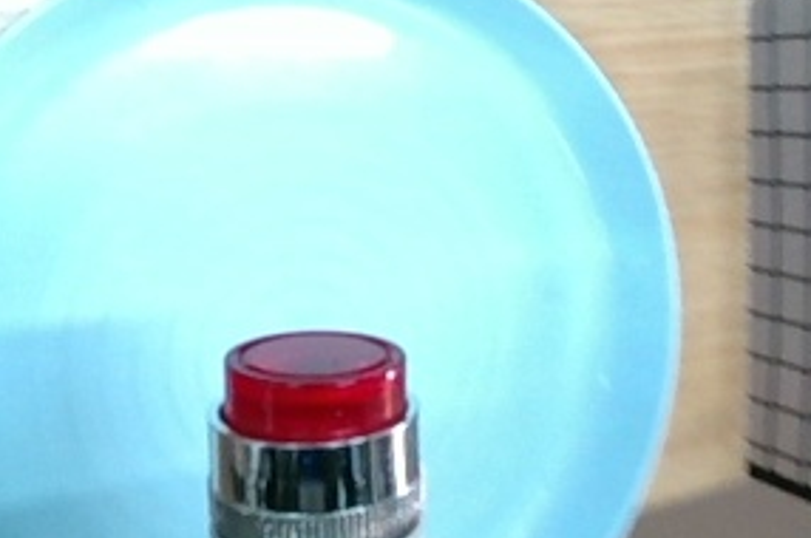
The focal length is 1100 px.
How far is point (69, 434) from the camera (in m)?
0.233
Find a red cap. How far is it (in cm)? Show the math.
Position in the image: (301, 386)
Edges: (228, 387), (404, 387)
Span in pixels = 404 - 228 = 176 px
True span ≈ 2.2 cm
Distance from the camera = focal length * true span / span in pixels = 1100 * 2.2 / 176 = 13.8 cm
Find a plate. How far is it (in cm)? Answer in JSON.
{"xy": [287, 126], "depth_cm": 24.5}
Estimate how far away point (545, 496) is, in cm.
28.0
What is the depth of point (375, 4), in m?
0.247
